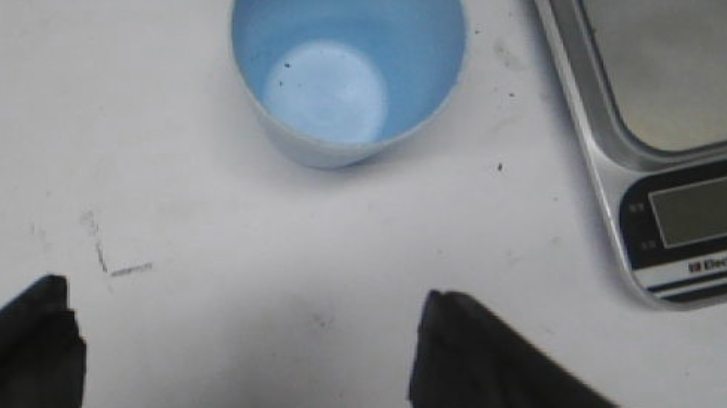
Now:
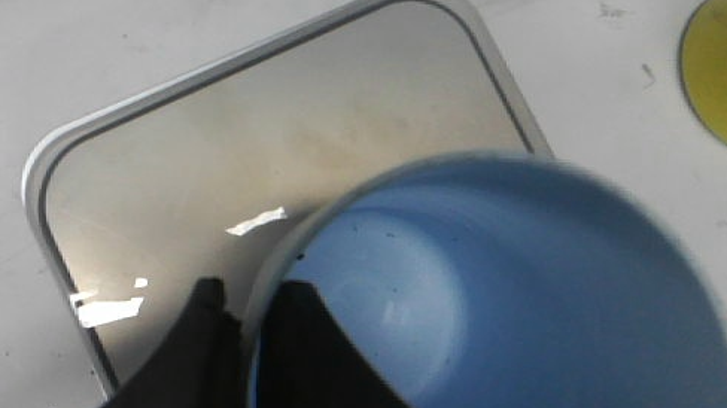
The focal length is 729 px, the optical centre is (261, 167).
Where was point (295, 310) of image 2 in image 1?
on the gripper
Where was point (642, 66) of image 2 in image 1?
out of view
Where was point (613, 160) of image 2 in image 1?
out of view
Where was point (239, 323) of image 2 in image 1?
on the gripper
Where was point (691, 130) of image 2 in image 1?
out of view
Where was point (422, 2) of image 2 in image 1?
out of view
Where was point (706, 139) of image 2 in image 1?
out of view
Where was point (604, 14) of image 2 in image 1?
out of view
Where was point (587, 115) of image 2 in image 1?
out of view
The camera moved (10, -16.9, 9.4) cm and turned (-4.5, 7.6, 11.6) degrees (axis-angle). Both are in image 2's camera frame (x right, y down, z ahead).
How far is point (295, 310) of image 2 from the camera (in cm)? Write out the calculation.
Match in image 1: it moves with the camera, so can't triangulate
Estimated depth ≈ 11.1 cm
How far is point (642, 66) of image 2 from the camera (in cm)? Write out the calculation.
Match in image 1: out of view, so can't triangulate
Estimated depth ≈ 26.1 cm
